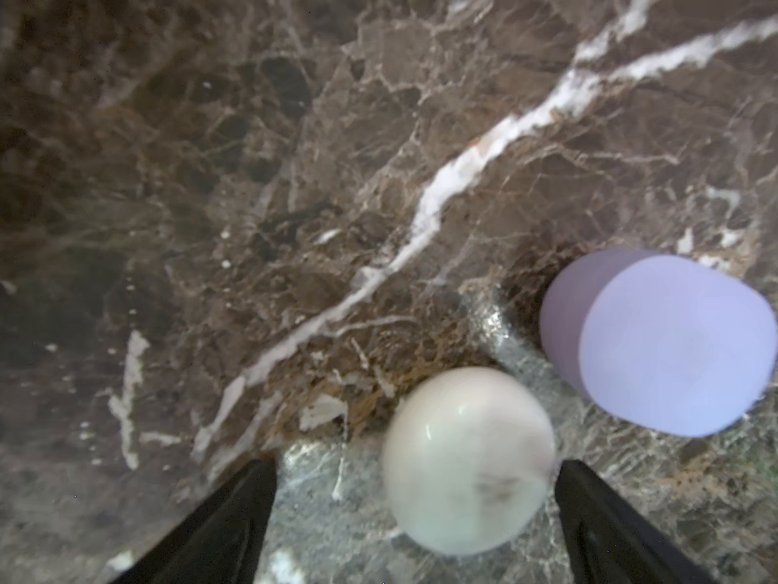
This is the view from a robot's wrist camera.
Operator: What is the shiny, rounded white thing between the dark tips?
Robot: A glossy white ball or egg-like object
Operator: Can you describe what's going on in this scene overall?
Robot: A gripper with two dark fingers is positioned around a glossy, rounded white object on a brown marble-like surface. A pale purple object with a smooth, flat top sits to its right. White veins run across the stone, with the longest one stretching diagonally through the view.
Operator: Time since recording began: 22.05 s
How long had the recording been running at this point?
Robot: The recording had been running for 22.05 seconds.
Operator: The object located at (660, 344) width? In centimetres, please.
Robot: 4.0 centimetres.
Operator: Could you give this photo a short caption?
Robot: Two pale objects on brown marble
